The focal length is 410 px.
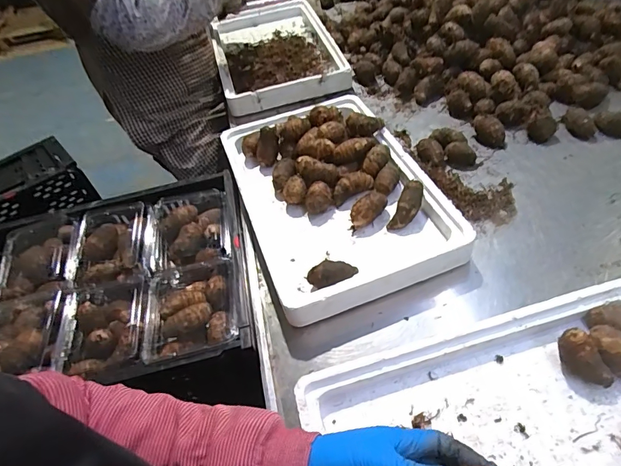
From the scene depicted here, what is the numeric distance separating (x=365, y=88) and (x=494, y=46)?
0.30 m

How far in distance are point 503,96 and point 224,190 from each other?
0.60 m

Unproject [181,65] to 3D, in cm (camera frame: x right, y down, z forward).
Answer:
(-30.9, -40.5, 105.3)

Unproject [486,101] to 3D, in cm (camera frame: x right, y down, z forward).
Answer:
(36.4, -26.9, 84.6)

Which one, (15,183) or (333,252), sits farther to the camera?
(15,183)

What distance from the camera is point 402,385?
1.639 feet

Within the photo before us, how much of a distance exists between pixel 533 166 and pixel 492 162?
2.98 inches

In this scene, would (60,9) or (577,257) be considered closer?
(577,257)

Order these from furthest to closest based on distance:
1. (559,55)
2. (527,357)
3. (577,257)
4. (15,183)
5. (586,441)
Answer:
1. (15,183)
2. (559,55)
3. (577,257)
4. (527,357)
5. (586,441)

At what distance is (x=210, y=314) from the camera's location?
625mm

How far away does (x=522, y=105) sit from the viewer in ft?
2.74

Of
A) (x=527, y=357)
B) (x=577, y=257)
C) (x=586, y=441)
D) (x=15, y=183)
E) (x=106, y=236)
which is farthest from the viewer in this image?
(x=15, y=183)

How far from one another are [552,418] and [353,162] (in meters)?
0.50

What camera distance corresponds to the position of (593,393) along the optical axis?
459 mm

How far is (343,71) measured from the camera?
996 millimetres

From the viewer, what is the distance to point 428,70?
94.9 cm

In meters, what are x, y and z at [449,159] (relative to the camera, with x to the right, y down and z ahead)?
(0.268, -0.141, 0.785)

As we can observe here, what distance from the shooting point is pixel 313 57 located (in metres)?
1.12

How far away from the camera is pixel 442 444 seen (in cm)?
31.1

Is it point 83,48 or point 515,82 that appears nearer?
point 515,82

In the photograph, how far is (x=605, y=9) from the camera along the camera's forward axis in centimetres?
97.0

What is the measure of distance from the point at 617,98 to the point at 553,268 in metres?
0.52

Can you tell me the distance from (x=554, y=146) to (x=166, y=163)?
90.7 cm
